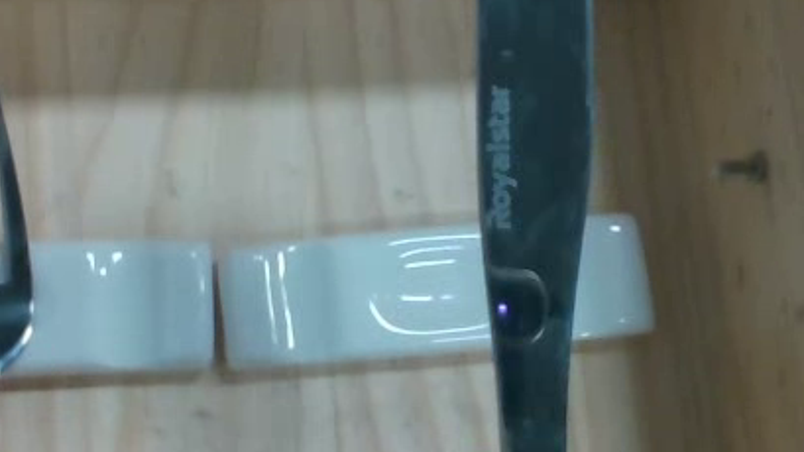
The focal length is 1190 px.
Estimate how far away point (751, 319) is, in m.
0.304
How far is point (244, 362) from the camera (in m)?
0.304
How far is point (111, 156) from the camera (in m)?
0.319
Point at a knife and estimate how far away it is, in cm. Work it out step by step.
Position in the image: (537, 97)
Edge pixels: (480, 192), (588, 192)
Span in the image = 588 - 480 = 108 px
Physical span ≈ 1.5 cm
Distance from the camera = focal length · physical span / span in the image = 1190 · 1.5 / 108 = 16.5 cm
